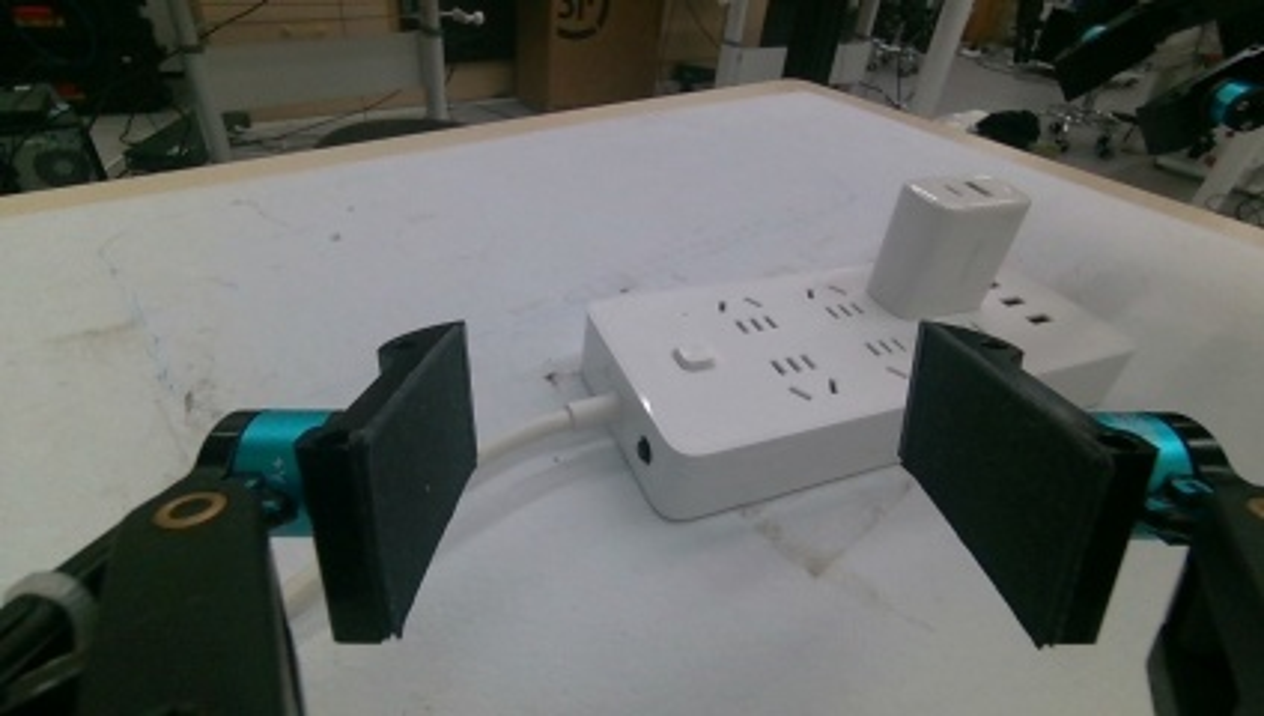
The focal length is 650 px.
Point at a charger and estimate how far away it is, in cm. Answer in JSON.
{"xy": [946, 243], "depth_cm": 24.1}
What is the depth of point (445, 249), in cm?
32.8
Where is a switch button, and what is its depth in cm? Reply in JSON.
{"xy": [693, 359], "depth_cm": 21.8}
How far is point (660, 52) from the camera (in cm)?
273.8
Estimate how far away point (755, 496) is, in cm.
20.9
